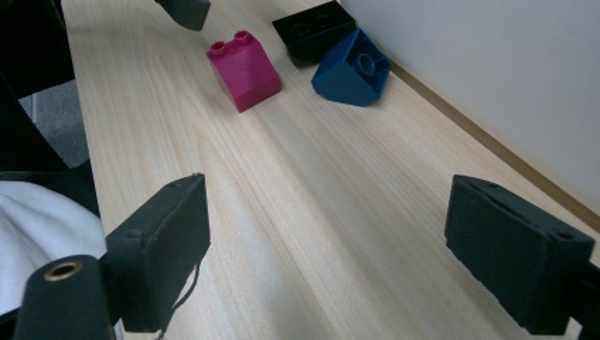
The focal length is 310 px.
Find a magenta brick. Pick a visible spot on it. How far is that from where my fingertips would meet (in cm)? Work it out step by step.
Where the fingertips would meet: pixel (323, 187), depth ≈ 11.2 cm
Magenta brick: pixel (244, 68), depth ≈ 18.7 cm
Forward = object depth - fingertip depth = 18.7 - 11.2 = 7.5 cm
Right of the fingertips ≈ -4.2 cm
Down from the fingertips ≈ -6.8 cm
Total distance = √(forward² + right² + down²) = √(7.5² + (-4.2)² + (-6.8)²) = 11.0 cm
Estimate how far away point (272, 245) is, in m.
0.145
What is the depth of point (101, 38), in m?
0.276
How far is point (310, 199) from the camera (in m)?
0.156
